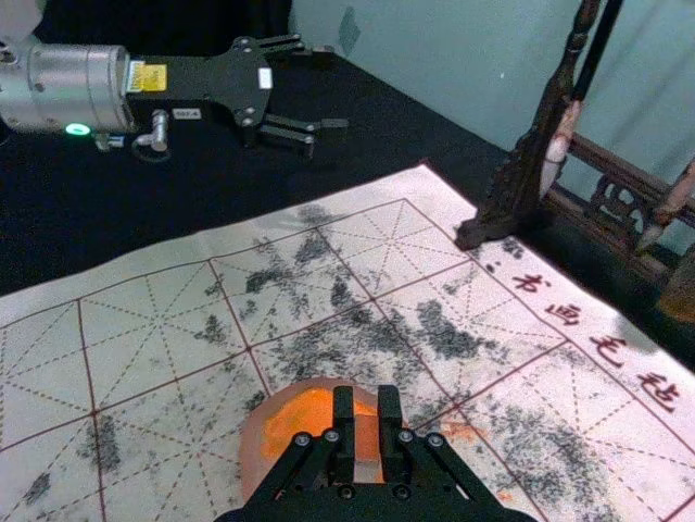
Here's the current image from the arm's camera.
- Who's farther from the camera here, pixel x=202, y=206 or pixel x=456, y=308?
- Pixel x=202, y=206.
- I need the actual distance from pixel x=202, y=206 to pixel x=202, y=470, not the on-screen one. [mm]
- 250 millimetres.
- How far is pixel x=456, y=308 located from pixel x=200, y=21 in mm?
- 796 millimetres.
- What is the distance between pixel x=388, y=159 and pixel x=564, y=102, measured point to point in mm?
- 215 millimetres.
- Say the depth of pixel x=98, y=114. [mm]
- 278 millimetres.
- Give the depth of pixel x=202, y=470 relative to the camera. [mm]
- 233 millimetres.
- I'd like the distance from the camera to pixel x=564, y=102. [mm]
- 288 millimetres.
